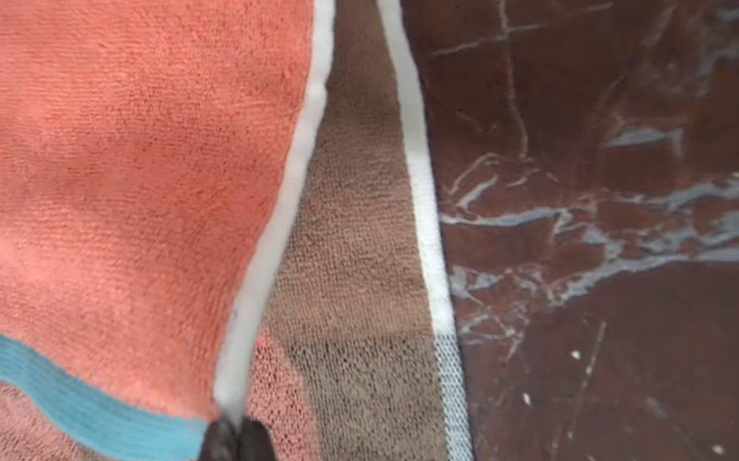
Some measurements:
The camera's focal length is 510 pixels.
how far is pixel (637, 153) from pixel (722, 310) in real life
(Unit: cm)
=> ~4.4 cm
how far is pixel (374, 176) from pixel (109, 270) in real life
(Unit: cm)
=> ~8.1 cm
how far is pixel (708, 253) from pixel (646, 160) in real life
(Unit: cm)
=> ~2.7 cm
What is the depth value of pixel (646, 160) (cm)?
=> ~15.6 cm
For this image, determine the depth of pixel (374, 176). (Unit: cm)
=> ~16.0 cm
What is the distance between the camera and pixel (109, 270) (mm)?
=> ~113 mm
